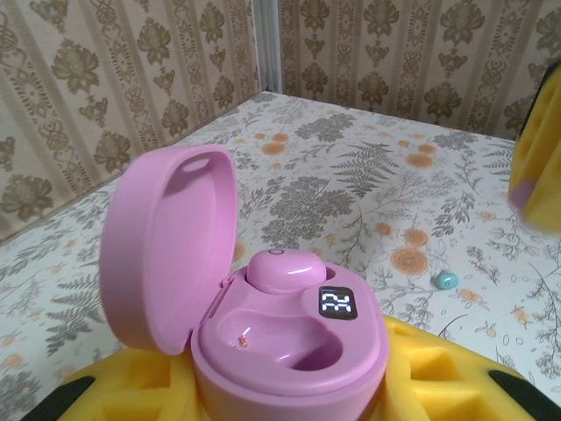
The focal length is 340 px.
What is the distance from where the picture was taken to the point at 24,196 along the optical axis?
1.561 ft

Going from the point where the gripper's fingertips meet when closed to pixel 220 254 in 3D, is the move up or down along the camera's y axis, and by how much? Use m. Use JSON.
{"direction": "up", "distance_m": 0.022}

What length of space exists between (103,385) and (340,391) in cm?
4.2

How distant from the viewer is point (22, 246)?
432 millimetres

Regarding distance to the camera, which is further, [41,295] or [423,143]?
[423,143]

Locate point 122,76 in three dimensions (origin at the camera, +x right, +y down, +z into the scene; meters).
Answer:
(-0.257, -0.214, 0.540)

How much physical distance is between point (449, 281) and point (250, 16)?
674 millimetres

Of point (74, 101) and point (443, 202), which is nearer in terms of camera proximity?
point (443, 202)

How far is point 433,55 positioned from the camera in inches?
24.27

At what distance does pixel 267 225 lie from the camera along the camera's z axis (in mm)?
438

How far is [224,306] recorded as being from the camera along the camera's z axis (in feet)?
0.25

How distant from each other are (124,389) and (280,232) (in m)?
0.37

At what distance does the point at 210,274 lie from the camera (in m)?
0.09

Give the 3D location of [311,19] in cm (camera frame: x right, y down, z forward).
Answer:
(5.9, -39.9, 70.7)

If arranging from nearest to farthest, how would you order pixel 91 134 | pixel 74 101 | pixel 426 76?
pixel 74 101 < pixel 91 134 < pixel 426 76

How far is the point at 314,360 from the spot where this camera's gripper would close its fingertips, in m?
0.03

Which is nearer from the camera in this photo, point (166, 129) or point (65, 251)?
point (65, 251)

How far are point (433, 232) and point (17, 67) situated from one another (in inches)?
21.85

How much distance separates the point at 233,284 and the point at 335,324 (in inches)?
1.15

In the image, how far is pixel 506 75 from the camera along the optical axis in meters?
0.57

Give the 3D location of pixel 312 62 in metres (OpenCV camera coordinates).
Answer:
(0.065, -0.332, 0.763)

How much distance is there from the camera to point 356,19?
2.156 ft

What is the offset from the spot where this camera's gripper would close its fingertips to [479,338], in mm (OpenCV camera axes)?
(175, 81, 212)

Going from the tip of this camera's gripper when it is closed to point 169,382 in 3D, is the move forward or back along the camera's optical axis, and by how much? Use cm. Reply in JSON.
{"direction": "back", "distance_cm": 2.6}

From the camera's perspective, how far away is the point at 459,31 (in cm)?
57.3

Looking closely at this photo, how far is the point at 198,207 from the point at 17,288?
409 mm

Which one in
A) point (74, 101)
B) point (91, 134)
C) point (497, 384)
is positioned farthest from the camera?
point (91, 134)
